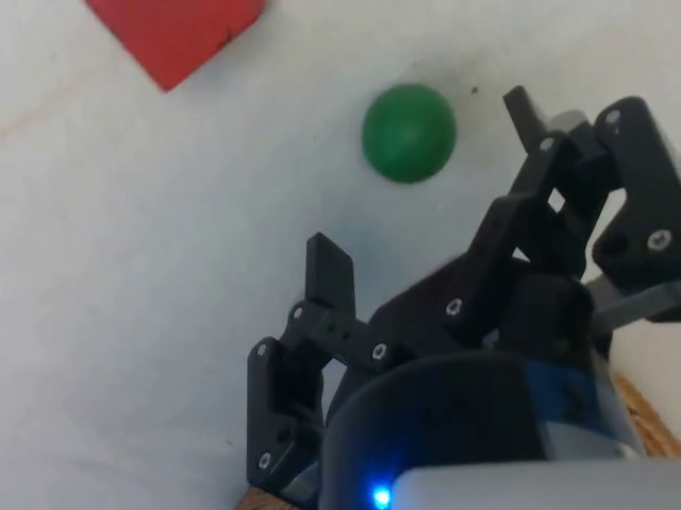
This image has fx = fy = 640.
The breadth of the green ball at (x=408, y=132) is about 41mm.
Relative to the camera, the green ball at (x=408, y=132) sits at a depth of 275mm.
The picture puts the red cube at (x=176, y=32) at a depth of 244mm.
